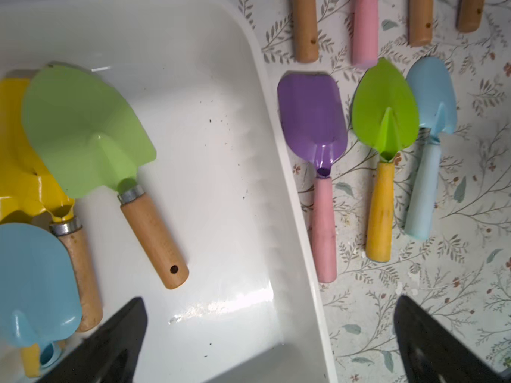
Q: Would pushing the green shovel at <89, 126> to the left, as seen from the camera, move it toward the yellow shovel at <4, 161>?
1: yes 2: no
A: 1: yes
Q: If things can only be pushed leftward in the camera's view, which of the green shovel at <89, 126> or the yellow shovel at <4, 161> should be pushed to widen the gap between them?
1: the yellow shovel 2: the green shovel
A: 1: the yellow shovel
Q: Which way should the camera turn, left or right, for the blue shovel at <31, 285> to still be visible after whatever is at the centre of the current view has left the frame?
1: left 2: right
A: 1: left
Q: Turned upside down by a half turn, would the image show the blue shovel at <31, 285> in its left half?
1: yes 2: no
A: 2: no
